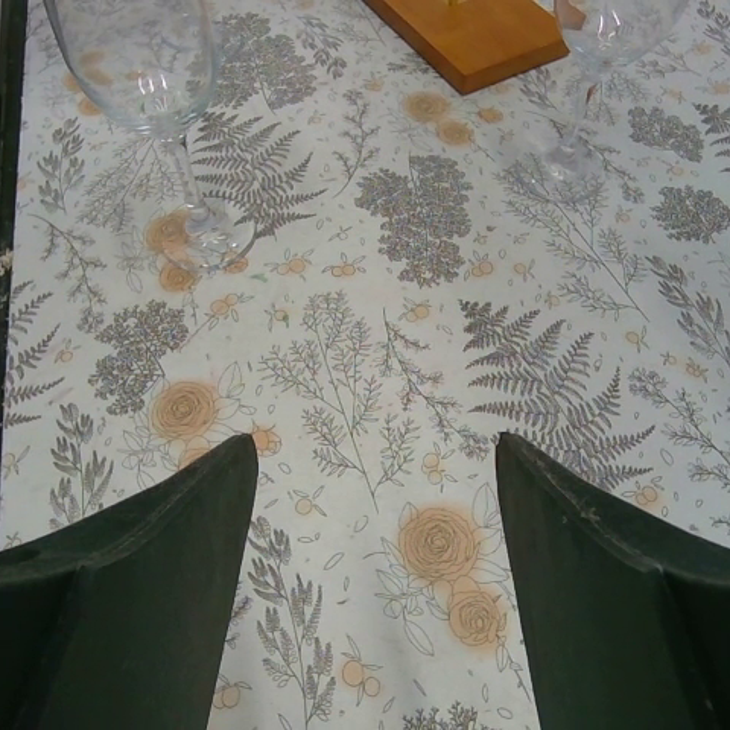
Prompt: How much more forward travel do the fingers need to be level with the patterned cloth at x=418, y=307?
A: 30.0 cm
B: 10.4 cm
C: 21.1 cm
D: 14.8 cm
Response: C

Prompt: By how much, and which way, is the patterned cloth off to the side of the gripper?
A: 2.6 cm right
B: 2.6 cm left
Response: A

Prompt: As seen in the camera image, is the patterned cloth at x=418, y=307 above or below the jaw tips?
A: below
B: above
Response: B

